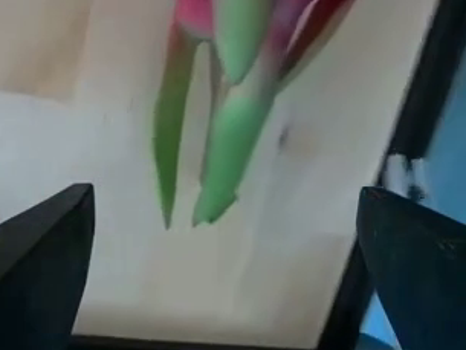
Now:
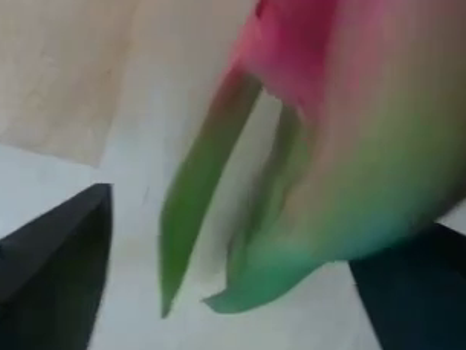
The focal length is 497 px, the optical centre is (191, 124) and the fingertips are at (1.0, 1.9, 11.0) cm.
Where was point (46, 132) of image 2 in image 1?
[36, 80]
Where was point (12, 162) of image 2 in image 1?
[12, 105]
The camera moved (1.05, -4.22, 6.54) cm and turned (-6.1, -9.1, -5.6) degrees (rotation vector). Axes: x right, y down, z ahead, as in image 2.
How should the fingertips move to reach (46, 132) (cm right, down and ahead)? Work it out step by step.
Same point in image 1: (36, 80)
Lens distortion: small
Without the rotation = (36, 80) rotated by (6.1, 9.1, 5.6) degrees = (125, 18)
Shift in y = 18 − 132 = -114 px
Pixels from centre = 18 − 124 = -106 px
Depth = (focal length × move down − pixels from centre × move ahead) / shift = (497 × (-4.22) − (-106) × 6.54) / (-114) = (-2097.34 − (-693.24)) / (-114) = -1404.1 / (-114) = 12.3 cm
Right of the camera = (x − centre x) × depth / focal length = (46 − 191) × 12.3 / 497 = -3.6 cm
Down from the camera = (y − centre y) × depth / focal length = (132 − 124) × 12.3 / 497 = 0.2 cm
From the fingertips = (right, down, depth) − fingertips = (-3.6, 0.2, 12.3) − (1.0, 1.9, 11.0) = (-4.6, -1.7, 1.3) cm
Between the fingers? no
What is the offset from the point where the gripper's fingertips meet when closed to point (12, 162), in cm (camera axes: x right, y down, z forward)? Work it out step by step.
Same point in image 1: (12, 105)
Lens distortion: small
Without the rotation = (12, 105) rotated by (6.1, 9.1, 5.6) degrees = (101, 40)
Shift in y = 40 − 162 = -122 px
Pixels from centre = 40 − 124 = -84 px
Depth = (focal length × move down − pixels from centre × move ahead) / shift = (497 × (-4.22) − (-84) × 6.54) / (-122) = (-2097.34 − (-549.36)) / (-122) = -1547.98 / (-122) = 12.7 cm
Right of the camera = (x − centre x) × depth / focal length = (12 − 191) × 12.7 / 497 = -4.6 cm
Down from the camera = (y − centre y) × depth / focal length = (162 − 124) × 12.7 / 497 = 1.0 cm
From the fingertips = (right, down, depth) − fingertips = (-4.6, 1.0, 12.7) − (1.0, 1.9, 11.0) = (-5.6, -0.9, 1.7) cm
Between the fingers? no
